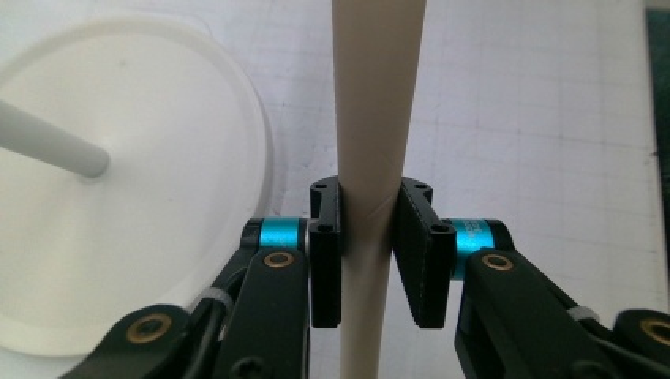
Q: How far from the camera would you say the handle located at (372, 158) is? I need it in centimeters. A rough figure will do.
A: 8
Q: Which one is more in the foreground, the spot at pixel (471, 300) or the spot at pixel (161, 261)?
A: spot at pixel (471, 300)
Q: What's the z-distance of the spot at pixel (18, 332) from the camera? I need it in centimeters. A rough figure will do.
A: 18
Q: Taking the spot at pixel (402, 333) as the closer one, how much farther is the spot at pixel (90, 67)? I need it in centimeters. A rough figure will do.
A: 4
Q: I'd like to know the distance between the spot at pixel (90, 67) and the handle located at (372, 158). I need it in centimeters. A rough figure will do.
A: 23
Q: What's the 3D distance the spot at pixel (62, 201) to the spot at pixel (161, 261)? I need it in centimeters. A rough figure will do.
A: 7
